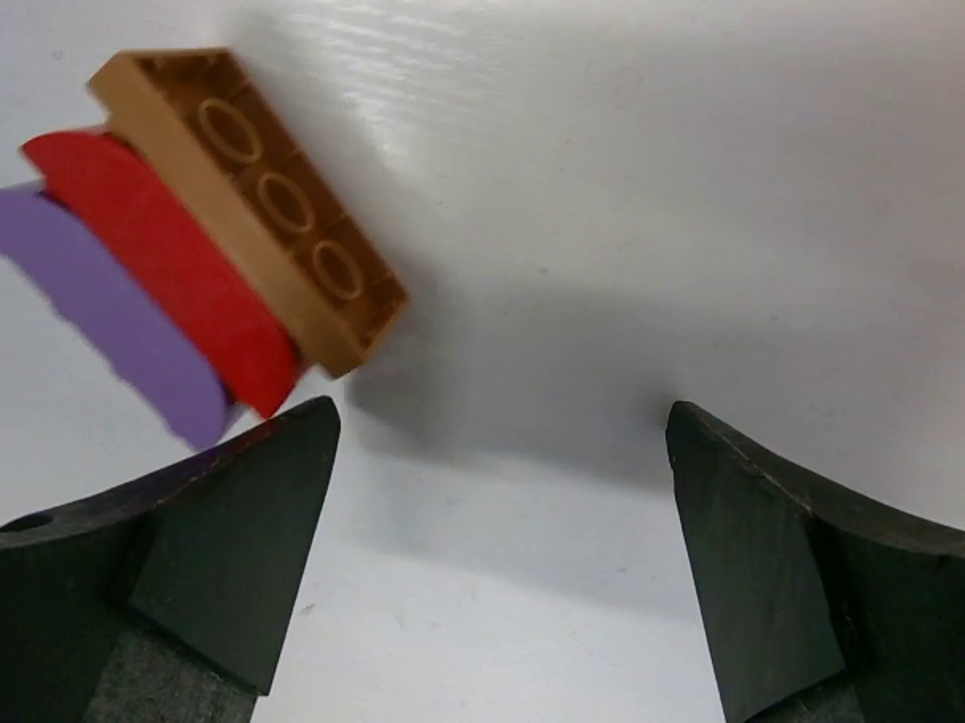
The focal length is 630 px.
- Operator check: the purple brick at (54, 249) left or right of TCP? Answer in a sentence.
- To line up with the purple brick at (54, 249), the gripper must shift left.
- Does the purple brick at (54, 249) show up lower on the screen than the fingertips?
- No.
